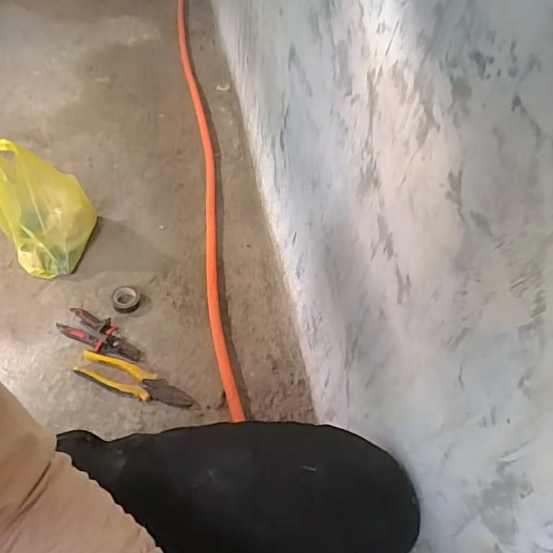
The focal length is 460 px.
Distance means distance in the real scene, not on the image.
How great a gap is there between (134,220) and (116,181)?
0.432 ft

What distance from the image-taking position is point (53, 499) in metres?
0.271

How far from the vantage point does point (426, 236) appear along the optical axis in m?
0.404

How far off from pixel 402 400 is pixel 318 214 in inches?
12.20

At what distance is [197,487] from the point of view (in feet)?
1.277

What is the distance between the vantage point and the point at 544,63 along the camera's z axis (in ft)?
0.881

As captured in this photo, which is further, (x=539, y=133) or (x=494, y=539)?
(x=494, y=539)

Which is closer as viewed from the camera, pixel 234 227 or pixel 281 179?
pixel 281 179

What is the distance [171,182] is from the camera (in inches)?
45.43

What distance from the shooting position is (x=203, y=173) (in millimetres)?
1116

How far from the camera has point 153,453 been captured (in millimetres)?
419

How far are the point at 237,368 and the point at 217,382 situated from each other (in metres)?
0.046

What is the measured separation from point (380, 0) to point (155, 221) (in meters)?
0.735

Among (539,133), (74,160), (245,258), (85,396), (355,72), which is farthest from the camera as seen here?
(74,160)

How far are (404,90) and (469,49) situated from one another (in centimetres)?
8.8

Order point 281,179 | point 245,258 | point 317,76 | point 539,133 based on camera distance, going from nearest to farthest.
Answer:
point 539,133
point 317,76
point 281,179
point 245,258

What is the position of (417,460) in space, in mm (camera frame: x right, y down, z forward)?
(136, 179, 451)

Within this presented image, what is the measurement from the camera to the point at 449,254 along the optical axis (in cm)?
37.0

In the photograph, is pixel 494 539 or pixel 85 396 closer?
pixel 494 539

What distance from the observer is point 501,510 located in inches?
13.21

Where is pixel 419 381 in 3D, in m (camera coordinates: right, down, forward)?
(0.134, 0.100, 0.440)

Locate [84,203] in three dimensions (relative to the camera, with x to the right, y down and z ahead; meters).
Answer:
(-0.395, -0.150, 0.918)

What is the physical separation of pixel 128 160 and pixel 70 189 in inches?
12.78
